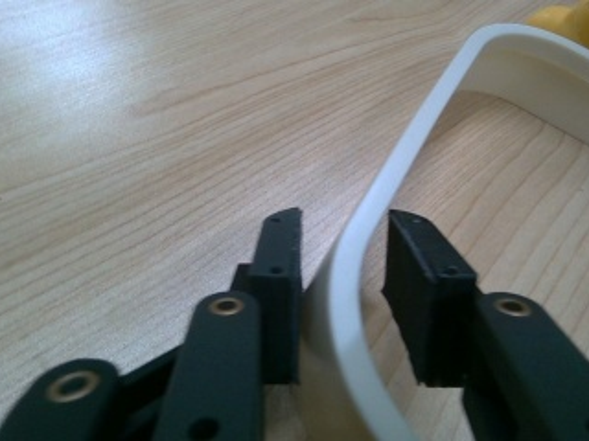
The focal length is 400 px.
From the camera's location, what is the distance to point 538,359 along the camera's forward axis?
5.5 cm

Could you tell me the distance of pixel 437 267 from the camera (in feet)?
0.240

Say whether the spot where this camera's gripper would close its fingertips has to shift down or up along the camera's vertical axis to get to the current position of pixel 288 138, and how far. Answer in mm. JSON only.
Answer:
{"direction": "up", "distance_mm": 36}

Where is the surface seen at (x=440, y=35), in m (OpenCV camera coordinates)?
(0.074, -0.094, 0.200)

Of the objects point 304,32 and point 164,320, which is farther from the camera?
point 304,32

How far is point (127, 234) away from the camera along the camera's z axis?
110 millimetres

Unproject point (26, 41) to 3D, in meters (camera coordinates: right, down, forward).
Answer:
(-0.093, -0.062, 0.141)

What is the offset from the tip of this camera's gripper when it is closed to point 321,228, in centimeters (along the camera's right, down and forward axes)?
(-0.5, -0.5, 1.0)

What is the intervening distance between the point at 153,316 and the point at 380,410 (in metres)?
0.061

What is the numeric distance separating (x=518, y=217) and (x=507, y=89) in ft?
0.220

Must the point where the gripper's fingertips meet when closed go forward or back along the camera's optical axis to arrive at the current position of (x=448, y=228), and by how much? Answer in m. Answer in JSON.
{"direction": "forward", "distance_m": 0.020}

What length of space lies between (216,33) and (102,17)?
0.043 metres

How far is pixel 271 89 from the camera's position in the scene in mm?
153

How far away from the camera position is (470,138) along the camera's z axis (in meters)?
0.160

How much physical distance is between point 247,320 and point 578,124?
0.177 metres

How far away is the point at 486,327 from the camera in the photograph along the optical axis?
0.063 meters

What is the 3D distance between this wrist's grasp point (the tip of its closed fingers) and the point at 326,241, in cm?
0.9

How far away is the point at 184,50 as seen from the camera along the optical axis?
15.5 centimetres

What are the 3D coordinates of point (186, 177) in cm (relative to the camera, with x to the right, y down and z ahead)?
(-3.3, -1.3, 12.4)

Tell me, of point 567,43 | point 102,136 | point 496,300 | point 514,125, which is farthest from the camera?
point 514,125

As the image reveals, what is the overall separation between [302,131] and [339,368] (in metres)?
0.096

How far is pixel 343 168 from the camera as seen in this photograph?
0.138 m

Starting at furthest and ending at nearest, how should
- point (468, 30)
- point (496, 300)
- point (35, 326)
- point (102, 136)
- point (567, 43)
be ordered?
point (468, 30), point (567, 43), point (102, 136), point (35, 326), point (496, 300)

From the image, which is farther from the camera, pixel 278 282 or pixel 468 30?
pixel 468 30

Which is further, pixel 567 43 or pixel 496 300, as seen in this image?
pixel 567 43

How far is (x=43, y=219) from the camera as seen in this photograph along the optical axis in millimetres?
108
